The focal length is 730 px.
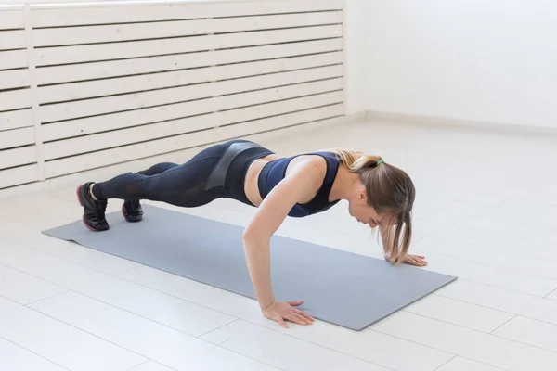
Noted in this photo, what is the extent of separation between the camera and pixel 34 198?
418 cm

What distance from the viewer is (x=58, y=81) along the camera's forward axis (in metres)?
4.28

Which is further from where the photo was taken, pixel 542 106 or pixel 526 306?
pixel 542 106

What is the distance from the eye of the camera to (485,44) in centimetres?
579

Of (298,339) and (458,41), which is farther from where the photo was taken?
(458,41)

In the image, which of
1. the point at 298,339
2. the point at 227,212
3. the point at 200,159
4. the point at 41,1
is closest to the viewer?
the point at 298,339

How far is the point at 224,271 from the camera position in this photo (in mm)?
2939

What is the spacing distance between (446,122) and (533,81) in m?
0.80

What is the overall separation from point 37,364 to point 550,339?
1591mm

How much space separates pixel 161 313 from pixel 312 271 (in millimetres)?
648

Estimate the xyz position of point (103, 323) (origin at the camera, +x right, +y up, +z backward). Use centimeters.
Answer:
(-60, -47, -251)

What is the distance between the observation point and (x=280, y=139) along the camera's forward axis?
5.69 metres

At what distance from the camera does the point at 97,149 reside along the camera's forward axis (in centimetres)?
453

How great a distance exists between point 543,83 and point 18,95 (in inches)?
148

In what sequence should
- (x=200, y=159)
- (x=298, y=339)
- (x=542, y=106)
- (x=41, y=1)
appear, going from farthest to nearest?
(x=542, y=106)
(x=41, y=1)
(x=200, y=159)
(x=298, y=339)

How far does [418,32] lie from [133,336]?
4448mm

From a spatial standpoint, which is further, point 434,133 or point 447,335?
point 434,133

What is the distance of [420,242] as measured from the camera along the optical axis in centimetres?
326

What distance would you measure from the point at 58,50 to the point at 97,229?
1.34 metres

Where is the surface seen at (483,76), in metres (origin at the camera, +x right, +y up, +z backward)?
(1.64, 0.87, -5.85)

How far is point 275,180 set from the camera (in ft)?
8.77

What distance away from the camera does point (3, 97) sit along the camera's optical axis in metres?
4.05

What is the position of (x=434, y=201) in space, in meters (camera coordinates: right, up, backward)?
(0.83, -0.09, -3.88)
